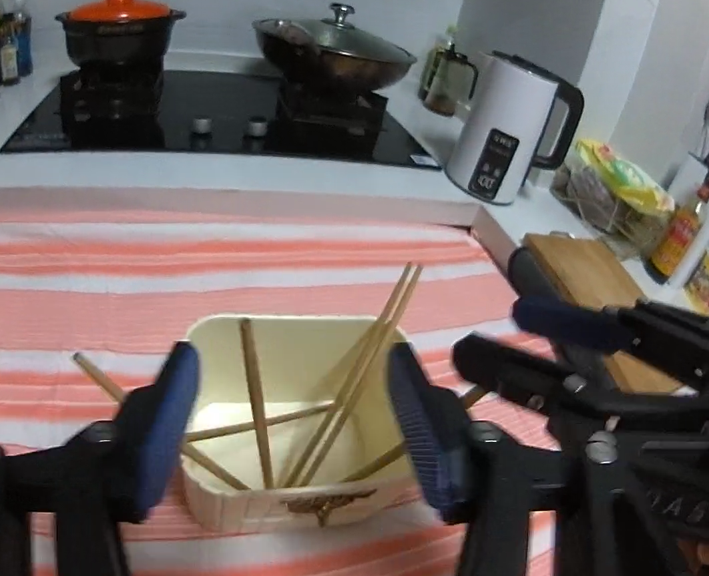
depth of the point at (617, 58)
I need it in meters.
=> About 0.636 m.
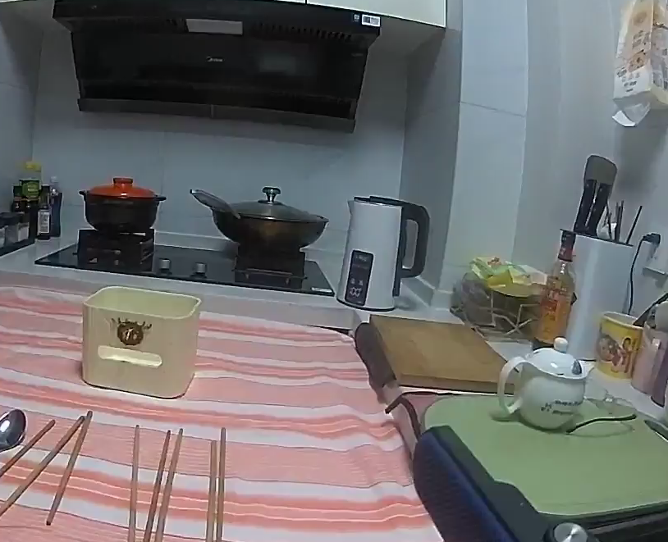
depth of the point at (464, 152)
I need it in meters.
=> About 1.184 m.
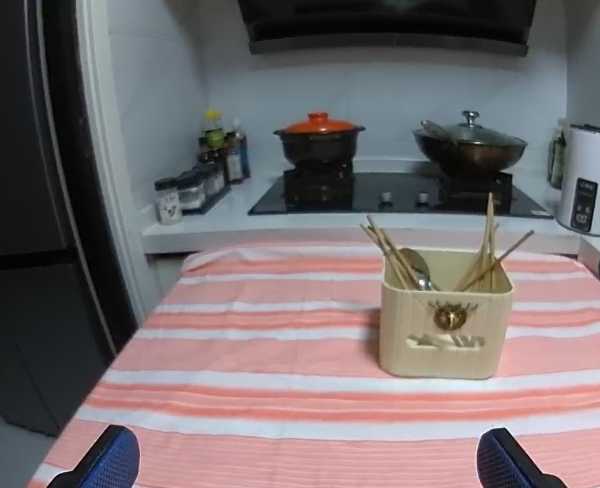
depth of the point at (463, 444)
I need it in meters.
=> About 0.363 m.
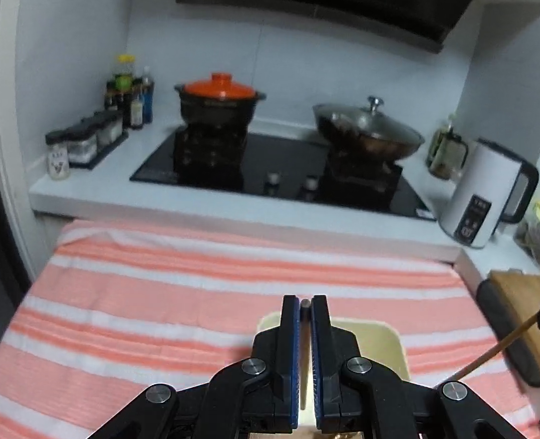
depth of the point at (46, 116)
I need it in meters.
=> About 0.569 m.
